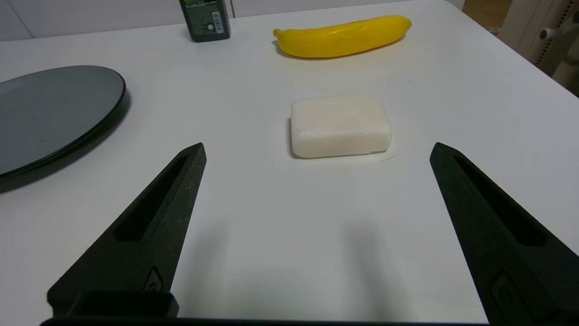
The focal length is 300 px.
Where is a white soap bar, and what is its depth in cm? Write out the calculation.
Location: (340, 125)
Edges: (291, 130), (389, 122)
Apparent span = sqrt((389 - 291)**2 + (130 - 122)**2) = 98 px
Actual span ~ 9.0 cm
Distance = focal length * actual span / apparent span = 300 * 9.0 / 98 = 27.6 cm
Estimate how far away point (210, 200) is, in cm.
25.7
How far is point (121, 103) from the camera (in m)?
0.373
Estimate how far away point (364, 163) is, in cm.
27.4
